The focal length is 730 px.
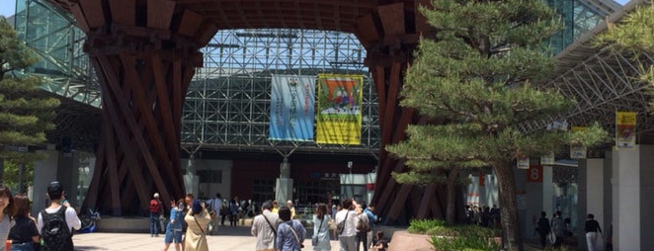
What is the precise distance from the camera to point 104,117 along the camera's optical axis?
81.5 feet

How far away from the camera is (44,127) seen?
70.5 ft

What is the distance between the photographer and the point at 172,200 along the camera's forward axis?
2544 cm

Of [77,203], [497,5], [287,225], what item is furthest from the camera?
[77,203]

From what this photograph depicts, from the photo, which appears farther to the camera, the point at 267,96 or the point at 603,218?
the point at 267,96

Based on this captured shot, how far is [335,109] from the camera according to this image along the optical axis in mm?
41165

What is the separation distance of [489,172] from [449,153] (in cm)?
2951

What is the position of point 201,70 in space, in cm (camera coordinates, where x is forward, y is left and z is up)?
(5026, 871, 379)

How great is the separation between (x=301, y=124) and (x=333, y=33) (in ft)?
29.2

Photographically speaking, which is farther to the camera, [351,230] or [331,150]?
[331,150]

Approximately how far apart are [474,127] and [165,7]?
14698 millimetres

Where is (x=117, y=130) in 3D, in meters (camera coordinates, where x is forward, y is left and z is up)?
(24.44, 7.07, -0.18)

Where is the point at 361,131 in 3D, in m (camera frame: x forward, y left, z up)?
(45.77, -2.14, -0.40)

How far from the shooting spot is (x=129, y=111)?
24.3 m

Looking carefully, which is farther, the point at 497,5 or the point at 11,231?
the point at 497,5

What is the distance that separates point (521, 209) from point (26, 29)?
85.3ft

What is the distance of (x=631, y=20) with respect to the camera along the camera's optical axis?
6820 mm

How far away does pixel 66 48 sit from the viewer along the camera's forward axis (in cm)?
3843

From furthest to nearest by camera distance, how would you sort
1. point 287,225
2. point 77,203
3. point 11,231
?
1. point 77,203
2. point 287,225
3. point 11,231

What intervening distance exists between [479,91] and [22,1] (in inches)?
1287

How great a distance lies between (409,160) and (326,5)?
35.5ft

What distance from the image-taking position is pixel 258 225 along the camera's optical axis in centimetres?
1036

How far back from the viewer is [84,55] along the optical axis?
1546 inches
